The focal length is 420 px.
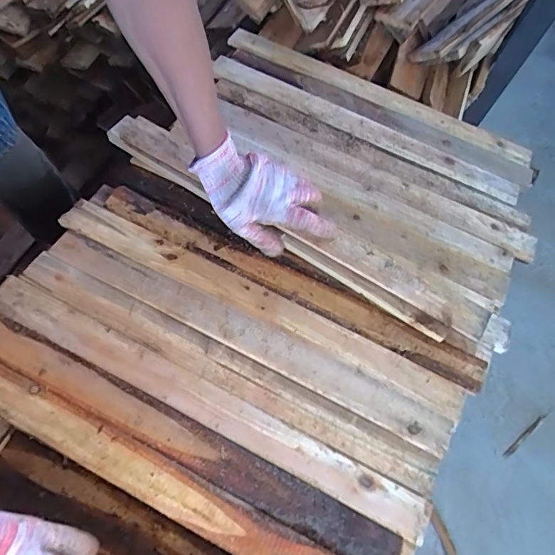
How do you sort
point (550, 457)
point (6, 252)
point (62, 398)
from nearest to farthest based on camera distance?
1. point (62, 398)
2. point (6, 252)
3. point (550, 457)

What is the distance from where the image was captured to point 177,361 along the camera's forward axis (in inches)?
17.74

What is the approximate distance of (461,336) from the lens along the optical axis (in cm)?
48.7

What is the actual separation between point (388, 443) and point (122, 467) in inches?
10.46

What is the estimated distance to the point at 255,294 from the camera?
1.617 ft

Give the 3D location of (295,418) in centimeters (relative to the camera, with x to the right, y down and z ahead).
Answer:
(1.9, 14.7, 44.1)

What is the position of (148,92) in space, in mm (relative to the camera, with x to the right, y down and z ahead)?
(-372, -531, 1214)

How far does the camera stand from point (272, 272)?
509 mm

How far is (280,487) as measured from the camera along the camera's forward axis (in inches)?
16.12

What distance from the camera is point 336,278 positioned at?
0.510m

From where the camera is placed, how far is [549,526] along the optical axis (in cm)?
132.1

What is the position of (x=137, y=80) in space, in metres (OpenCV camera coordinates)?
(-0.399, -0.563, 1.204)

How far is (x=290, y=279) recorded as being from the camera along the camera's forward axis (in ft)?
1.662

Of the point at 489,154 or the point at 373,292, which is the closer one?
the point at 373,292

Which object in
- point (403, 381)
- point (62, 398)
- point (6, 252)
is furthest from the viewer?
point (6, 252)

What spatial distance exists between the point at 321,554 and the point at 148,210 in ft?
1.372

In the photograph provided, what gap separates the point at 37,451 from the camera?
0.448 metres

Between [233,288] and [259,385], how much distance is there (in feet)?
0.379

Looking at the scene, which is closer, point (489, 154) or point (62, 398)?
point (62, 398)

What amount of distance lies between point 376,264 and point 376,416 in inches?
6.70

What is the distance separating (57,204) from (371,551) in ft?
3.200

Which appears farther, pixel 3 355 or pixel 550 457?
pixel 550 457

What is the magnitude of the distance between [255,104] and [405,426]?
0.491 meters
